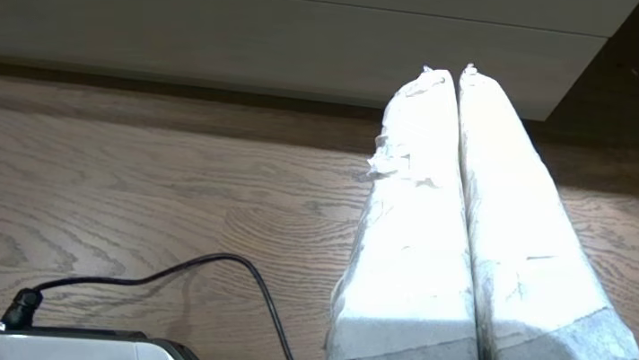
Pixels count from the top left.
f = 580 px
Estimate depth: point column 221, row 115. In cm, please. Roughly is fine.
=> About 96 cm.
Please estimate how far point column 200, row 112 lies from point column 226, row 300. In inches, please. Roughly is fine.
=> Estimated: 12 in.
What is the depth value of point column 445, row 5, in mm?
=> It's roughly 560 mm from the lens.
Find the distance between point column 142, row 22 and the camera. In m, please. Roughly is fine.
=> About 0.72 m from the camera.
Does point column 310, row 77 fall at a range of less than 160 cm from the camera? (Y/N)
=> Y
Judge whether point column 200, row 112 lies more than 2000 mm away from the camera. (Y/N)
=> N
